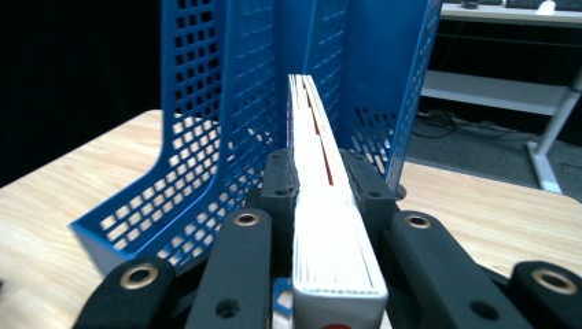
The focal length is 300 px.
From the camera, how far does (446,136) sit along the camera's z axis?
5.842 ft

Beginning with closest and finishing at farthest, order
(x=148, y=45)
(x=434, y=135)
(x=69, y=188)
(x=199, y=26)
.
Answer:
(x=199, y=26), (x=69, y=188), (x=148, y=45), (x=434, y=135)

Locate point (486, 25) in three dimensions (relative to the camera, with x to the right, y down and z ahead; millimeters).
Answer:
(999, -709, 1507)

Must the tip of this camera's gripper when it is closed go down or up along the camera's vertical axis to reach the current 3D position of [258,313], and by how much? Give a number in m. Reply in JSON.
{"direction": "down", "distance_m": 0.018}

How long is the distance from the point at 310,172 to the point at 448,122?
2.112m

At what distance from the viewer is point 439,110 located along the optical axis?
1.969m

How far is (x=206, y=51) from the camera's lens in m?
0.369

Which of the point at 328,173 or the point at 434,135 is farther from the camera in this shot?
the point at 434,135

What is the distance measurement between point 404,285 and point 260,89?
30.6 centimetres

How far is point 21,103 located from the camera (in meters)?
1.008

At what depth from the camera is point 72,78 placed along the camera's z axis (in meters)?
1.135

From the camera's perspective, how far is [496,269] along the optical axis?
327 mm

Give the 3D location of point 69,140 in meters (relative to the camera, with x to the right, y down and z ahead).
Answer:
(-0.879, -0.095, 1.178)

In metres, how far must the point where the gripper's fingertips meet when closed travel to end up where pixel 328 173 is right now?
0.021

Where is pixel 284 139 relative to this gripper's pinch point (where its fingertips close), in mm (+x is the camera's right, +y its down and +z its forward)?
(-17, -42, 309)

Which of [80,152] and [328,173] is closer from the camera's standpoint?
[328,173]

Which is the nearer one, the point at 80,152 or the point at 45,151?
the point at 80,152

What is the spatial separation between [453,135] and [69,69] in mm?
1954

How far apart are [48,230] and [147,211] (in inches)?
5.00

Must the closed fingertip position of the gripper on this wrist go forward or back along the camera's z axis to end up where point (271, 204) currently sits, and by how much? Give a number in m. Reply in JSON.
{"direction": "back", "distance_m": 0.033}

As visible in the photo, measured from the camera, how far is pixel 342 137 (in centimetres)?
38.1

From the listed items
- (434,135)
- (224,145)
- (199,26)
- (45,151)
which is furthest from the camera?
(434,135)

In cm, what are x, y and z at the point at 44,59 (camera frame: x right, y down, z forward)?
(-86.0, -36.7, 103.6)

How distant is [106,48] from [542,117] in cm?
224.3

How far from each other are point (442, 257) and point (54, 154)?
1.426m

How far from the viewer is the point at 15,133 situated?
1.013m

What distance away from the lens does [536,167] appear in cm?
145.1
